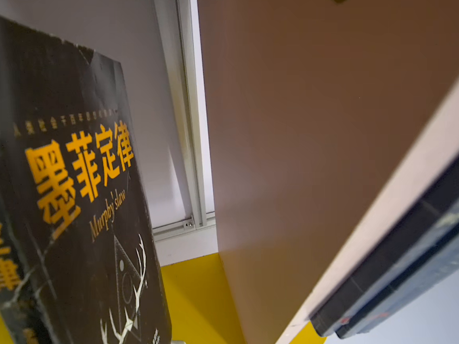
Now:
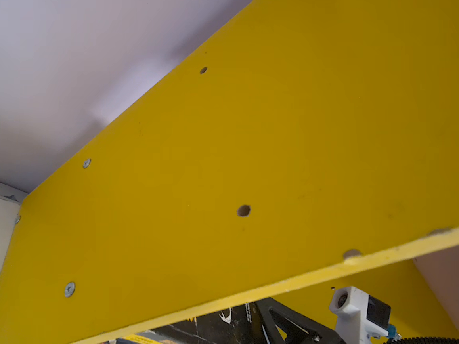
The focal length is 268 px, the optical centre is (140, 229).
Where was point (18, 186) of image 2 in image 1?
out of view
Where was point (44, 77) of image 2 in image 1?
out of view
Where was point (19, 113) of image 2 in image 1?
out of view
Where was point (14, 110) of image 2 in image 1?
out of view
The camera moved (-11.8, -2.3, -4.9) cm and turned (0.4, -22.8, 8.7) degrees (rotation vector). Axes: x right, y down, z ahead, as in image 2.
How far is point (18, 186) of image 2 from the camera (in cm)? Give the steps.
In image 1: out of view, so can't triangulate
Depth by eye ≈ 38.4 cm
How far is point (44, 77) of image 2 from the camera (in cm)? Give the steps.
In image 1: out of view, so can't triangulate
Depth by eye ≈ 25.6 cm
